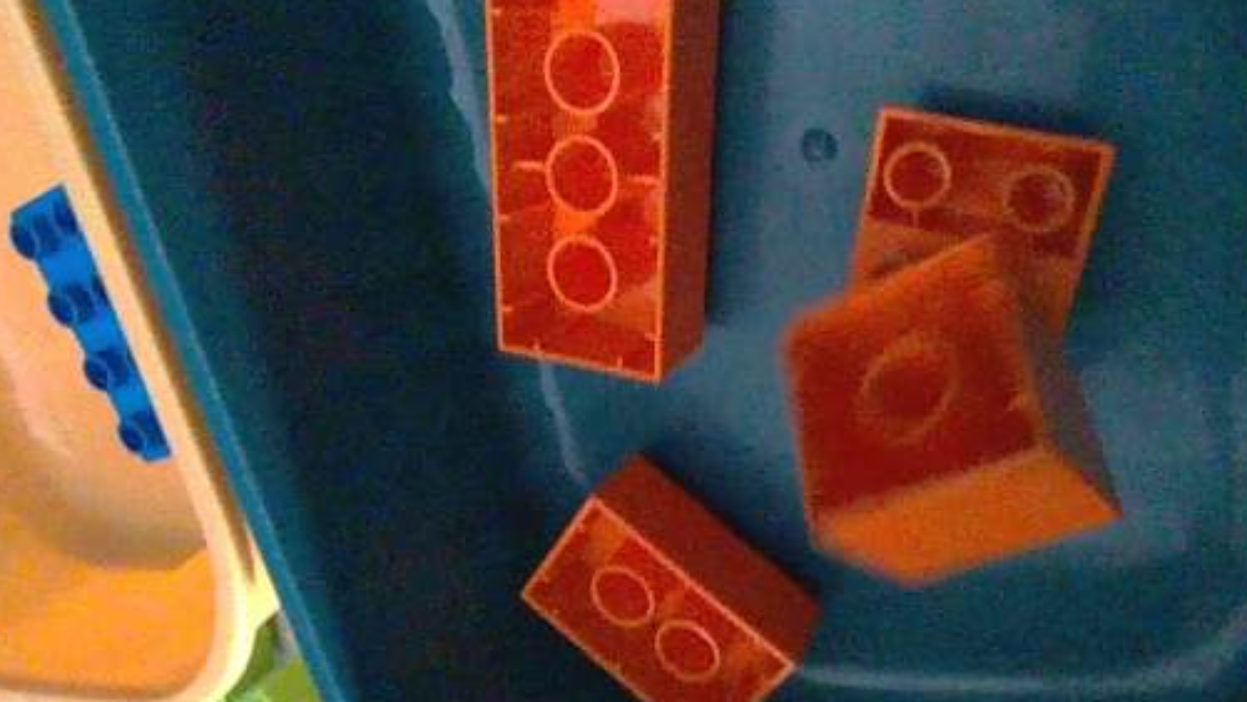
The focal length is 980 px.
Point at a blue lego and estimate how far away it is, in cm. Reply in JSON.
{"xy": [83, 322], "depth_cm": 20.7}
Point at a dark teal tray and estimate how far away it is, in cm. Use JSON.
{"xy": [1133, 18], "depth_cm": 13.6}
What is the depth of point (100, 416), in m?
0.263
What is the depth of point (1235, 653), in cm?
16.1
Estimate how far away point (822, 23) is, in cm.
15.1
